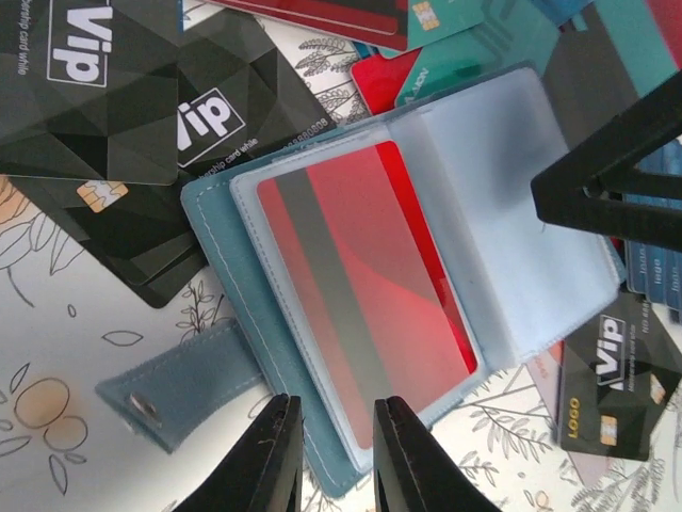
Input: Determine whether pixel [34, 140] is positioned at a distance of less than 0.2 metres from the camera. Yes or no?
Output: Yes.
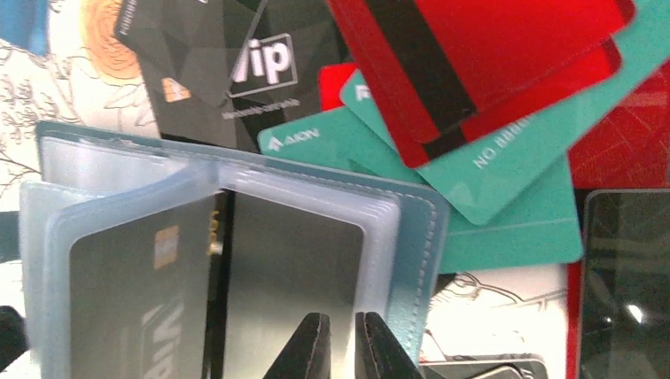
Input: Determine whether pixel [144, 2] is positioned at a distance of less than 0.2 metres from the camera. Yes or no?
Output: Yes.
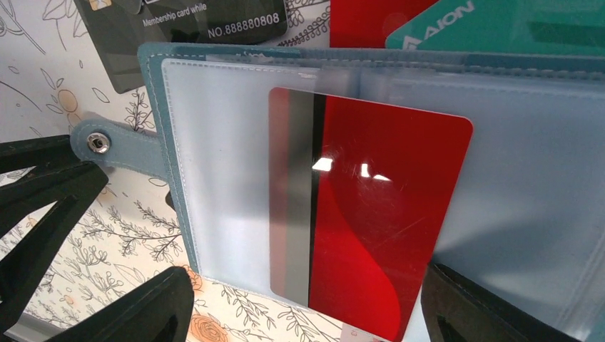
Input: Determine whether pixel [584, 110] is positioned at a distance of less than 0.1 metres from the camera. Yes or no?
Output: Yes.
